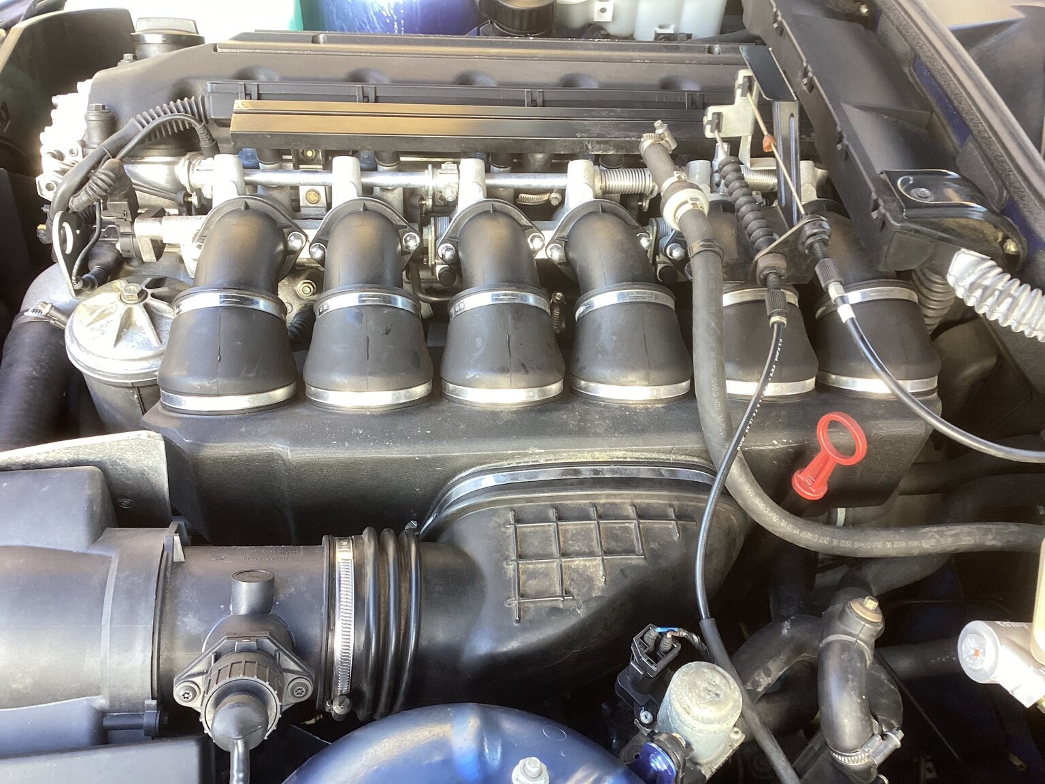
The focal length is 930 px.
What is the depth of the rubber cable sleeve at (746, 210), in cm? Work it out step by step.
Edges: (722, 158), (766, 247)
Real size ≈ 7.9 cm
Size in pixels = √((766 − 722)² + (247 − 158)²) = 99 px
Distance from the camera = focal length × real size / size in pixels = 930 × 7.9 / 99 = 74.2 cm
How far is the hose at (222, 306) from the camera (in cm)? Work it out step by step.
Edges: (237, 198), (226, 413)
Real size ≈ 16.3 cm
Size in pixels = √((237 − 226)² + (413 − 198)²) = 215 px
Distance from the camera = focal length × real size / size in pixels = 930 × 16.3 / 215 = 70.5 cm
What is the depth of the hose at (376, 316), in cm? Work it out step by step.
Edges: (368, 198), (368, 408)
Real size ≈ 16.3 cm
Size in pixels = 408 − 198 = 210 px
Distance from the camera = focal length × real size / size in pixels = 930 × 16.3 / 210 = 72.2 cm
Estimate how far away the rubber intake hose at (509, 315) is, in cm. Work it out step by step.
Edges: (499, 200), (504, 406)
Real size ≈ 16.2 cm
Size in pixels = √((504 − 499)² + (406 − 200)²) = 206 px
Distance from the camera = focal length × real size / size in pixels = 930 × 16.2 / 206 = 73.1 cm
